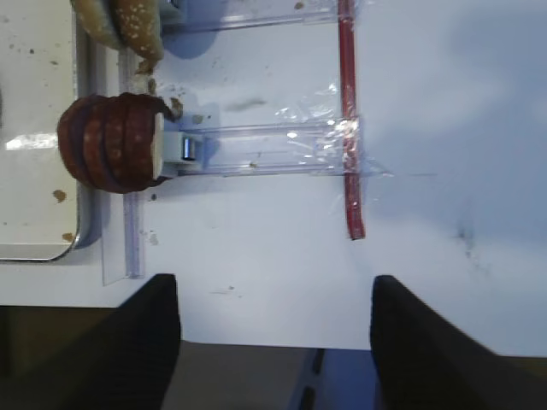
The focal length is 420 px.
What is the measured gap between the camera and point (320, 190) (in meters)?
0.292

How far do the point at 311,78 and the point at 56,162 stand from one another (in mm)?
207

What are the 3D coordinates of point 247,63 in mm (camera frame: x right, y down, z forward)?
(-21, -94, 304)

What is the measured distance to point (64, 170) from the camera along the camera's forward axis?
327mm

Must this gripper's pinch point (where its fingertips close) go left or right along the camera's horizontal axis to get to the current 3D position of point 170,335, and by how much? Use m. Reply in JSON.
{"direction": "left", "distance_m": 0.027}

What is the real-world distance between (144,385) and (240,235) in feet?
0.690

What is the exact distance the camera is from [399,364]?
0.096 metres

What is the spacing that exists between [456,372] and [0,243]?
366 mm

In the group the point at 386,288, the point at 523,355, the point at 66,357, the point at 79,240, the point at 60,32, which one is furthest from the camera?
the point at 60,32

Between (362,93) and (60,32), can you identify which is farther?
(60,32)

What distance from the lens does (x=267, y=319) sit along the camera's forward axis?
0.298 metres

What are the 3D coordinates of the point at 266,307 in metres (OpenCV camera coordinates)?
(-0.007, 0.083, 0.299)

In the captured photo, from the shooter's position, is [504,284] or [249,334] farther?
[249,334]

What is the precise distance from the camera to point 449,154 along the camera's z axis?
276 millimetres

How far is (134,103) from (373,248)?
18.3 cm

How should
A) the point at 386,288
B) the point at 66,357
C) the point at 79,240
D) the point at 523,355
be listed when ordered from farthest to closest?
the point at 79,240
the point at 523,355
the point at 386,288
the point at 66,357

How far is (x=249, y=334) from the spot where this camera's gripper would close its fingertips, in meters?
0.195

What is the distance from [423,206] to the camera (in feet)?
0.915

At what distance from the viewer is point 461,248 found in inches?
10.79

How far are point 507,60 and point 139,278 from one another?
0.975 ft

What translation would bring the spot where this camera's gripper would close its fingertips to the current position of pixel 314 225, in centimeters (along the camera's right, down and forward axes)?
(2.7, -1.0, 17.3)

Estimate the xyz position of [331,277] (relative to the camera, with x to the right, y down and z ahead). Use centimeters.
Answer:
(3.8, 5.9, 29.0)

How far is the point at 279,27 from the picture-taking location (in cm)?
30.0

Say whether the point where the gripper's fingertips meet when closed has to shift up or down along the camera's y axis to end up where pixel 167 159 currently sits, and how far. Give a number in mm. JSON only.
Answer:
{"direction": "up", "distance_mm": 54}

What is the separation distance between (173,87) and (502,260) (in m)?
0.258

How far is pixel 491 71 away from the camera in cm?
27.3

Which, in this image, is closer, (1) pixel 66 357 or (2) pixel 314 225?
(1) pixel 66 357
